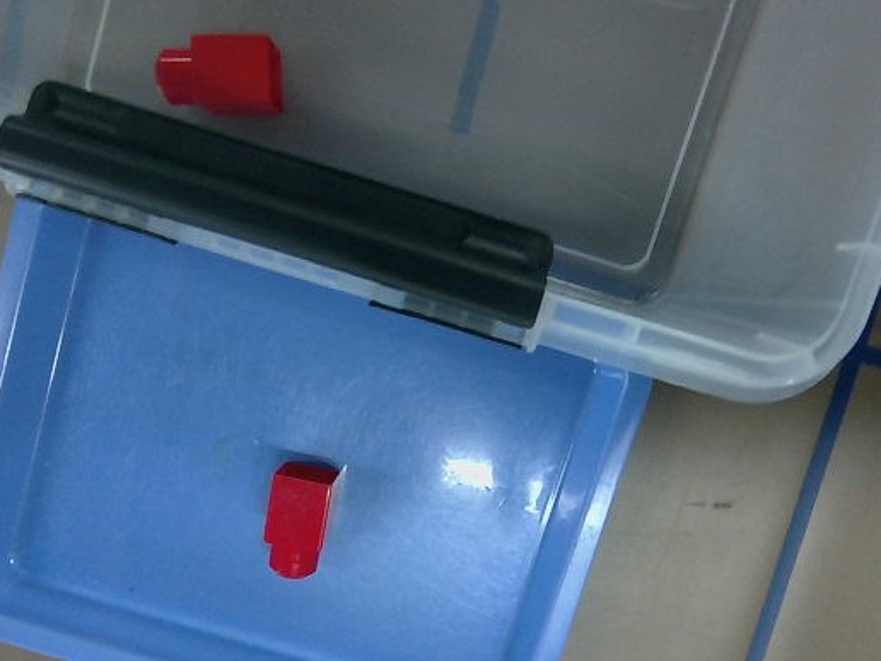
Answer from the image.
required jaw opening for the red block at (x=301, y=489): 3.1 centimeters.
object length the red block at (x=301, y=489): 6.1 centimeters.
